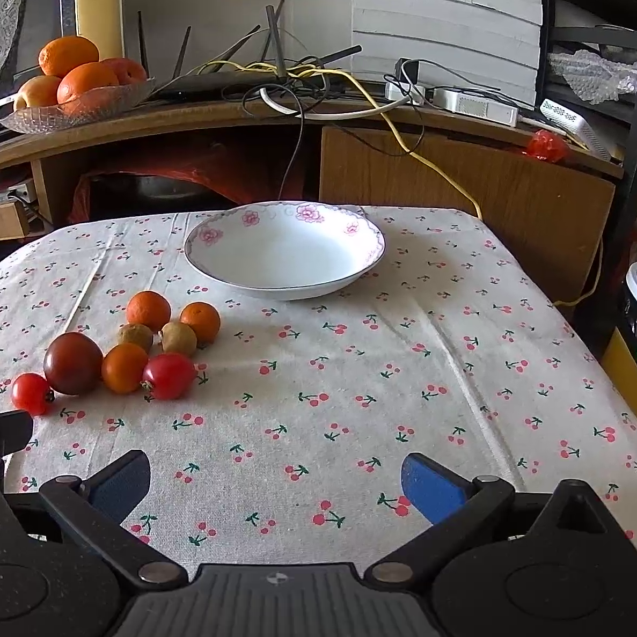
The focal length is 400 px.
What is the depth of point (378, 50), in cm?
57.1
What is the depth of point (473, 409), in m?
0.233
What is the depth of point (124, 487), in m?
0.103
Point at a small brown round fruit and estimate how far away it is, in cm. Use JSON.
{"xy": [72, 359], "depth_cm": 23.2}
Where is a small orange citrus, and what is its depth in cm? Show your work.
Location: (200, 316)
Opposite edges: (189, 304), (216, 336)
Apparent size = √((216 − 189)² + (336 − 304)²) = 42 px
Real size ≈ 3.1 cm
Depth = focal length × real size / apparent size = 400 × 3.1 / 42 = 29.5 cm
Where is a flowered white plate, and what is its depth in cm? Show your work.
Location: (281, 250)
Opposite edges: (184, 250), (383, 250)
Apparent size = 383 − 184 = 199 px
Real size ≈ 17.6 cm
Depth = focal length × real size / apparent size = 400 × 17.6 / 199 = 35.4 cm
